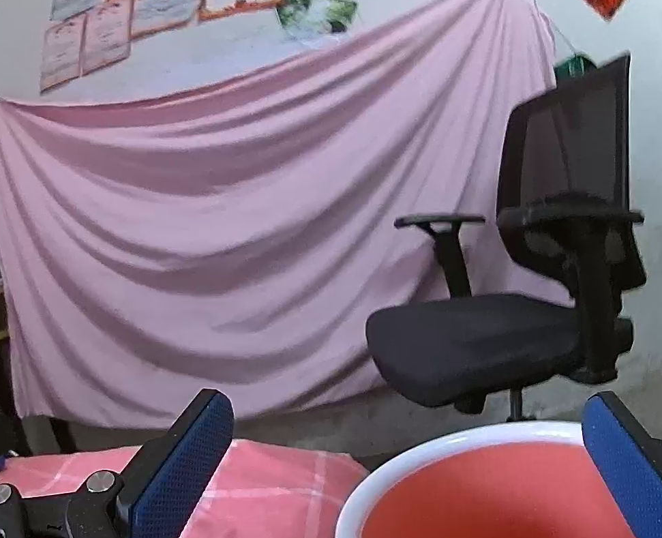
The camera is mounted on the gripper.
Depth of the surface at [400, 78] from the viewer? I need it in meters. 1.105 meters
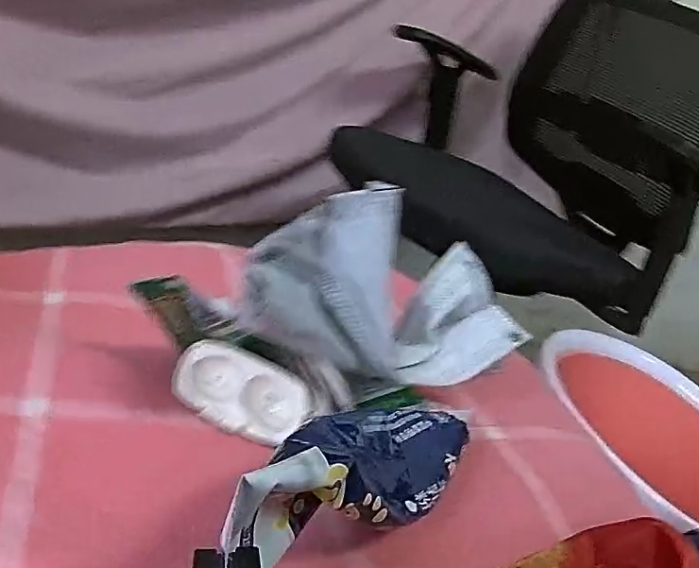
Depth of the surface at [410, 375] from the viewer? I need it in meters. 0.247 meters
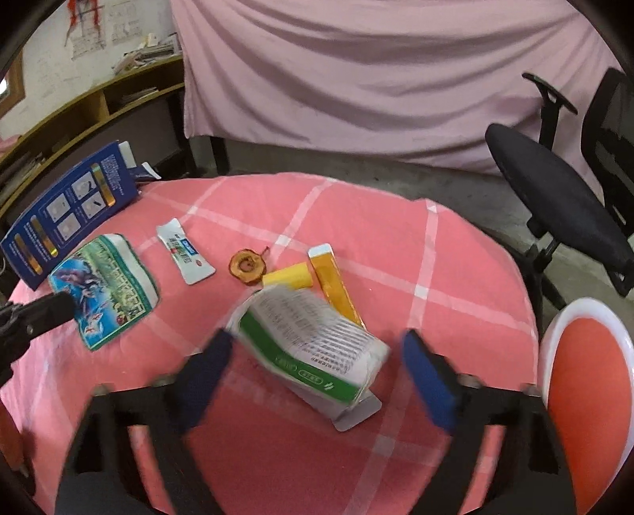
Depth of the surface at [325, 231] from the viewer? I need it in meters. 0.186 meters
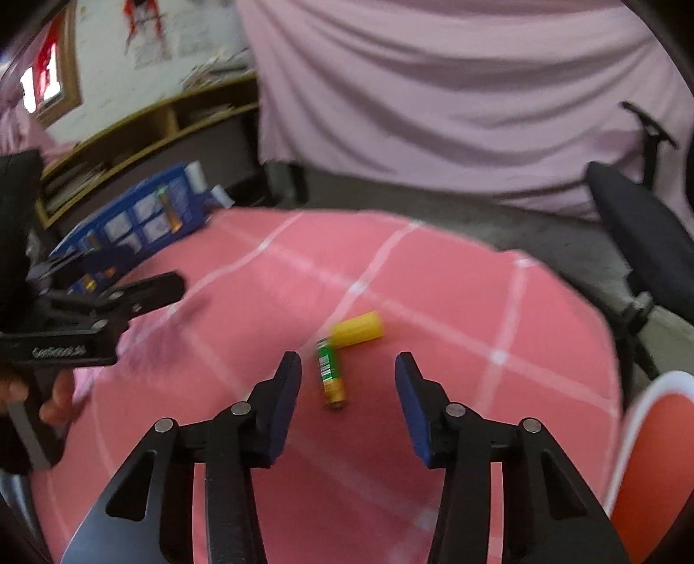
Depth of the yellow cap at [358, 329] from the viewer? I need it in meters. 0.152 meters
